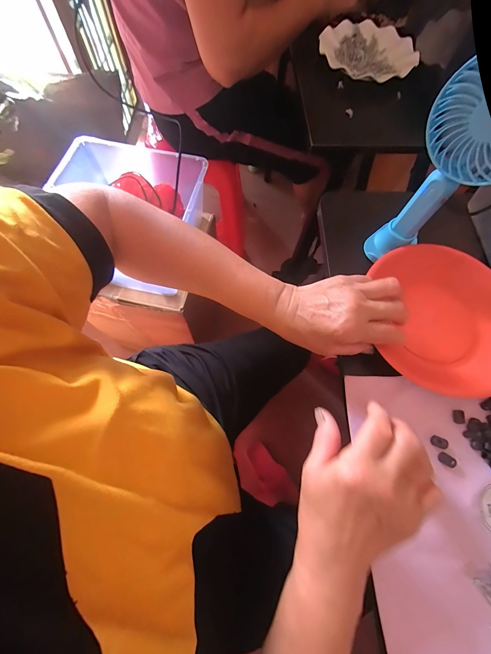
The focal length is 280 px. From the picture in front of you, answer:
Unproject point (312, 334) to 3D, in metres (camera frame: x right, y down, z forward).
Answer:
(0.070, 0.008, 0.288)

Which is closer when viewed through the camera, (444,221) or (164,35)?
(444,221)

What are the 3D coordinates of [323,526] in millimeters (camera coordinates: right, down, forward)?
(62, 161, 221)

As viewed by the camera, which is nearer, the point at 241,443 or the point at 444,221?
the point at 444,221

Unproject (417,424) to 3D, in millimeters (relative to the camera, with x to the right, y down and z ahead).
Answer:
(190, 108, 305)

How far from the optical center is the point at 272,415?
1.010 m

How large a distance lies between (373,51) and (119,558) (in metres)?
0.860

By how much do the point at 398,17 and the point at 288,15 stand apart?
30.5 centimetres

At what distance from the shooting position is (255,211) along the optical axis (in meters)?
1.393

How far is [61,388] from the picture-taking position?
0.166 metres

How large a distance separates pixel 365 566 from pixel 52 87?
125.2 cm

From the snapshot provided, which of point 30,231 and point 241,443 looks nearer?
point 30,231

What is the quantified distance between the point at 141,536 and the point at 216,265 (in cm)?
23.6

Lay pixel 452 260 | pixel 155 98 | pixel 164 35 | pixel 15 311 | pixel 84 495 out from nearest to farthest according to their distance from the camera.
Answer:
pixel 84 495, pixel 15 311, pixel 452 260, pixel 164 35, pixel 155 98

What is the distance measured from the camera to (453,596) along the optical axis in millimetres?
255

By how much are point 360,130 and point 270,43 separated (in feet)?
0.762

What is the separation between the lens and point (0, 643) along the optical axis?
0.108 m

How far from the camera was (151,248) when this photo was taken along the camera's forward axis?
0.305m

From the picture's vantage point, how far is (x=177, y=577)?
0.196 m

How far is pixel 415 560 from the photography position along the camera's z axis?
0.264 metres

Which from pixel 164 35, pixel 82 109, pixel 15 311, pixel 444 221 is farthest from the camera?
pixel 82 109

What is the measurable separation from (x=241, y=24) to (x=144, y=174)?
13.09 inches

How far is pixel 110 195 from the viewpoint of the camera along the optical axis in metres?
0.280
